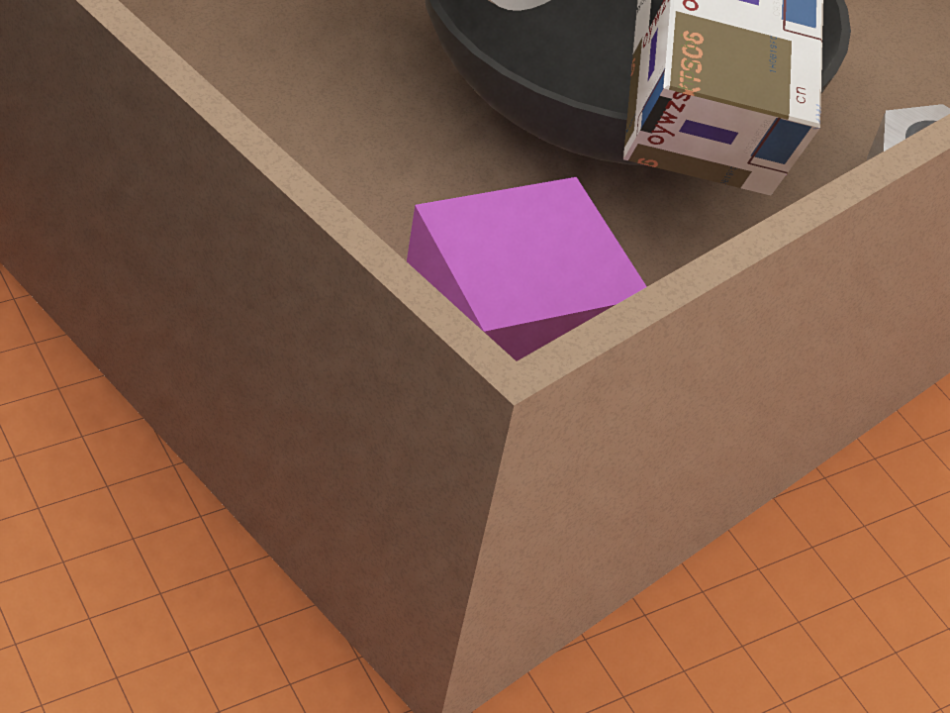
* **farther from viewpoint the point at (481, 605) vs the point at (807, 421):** the point at (807, 421)
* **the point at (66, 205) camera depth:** 0.437 meters
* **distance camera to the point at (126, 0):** 0.579 meters
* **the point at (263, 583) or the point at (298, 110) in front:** the point at (263, 583)
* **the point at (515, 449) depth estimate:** 0.330 meters
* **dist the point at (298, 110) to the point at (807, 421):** 0.203 meters
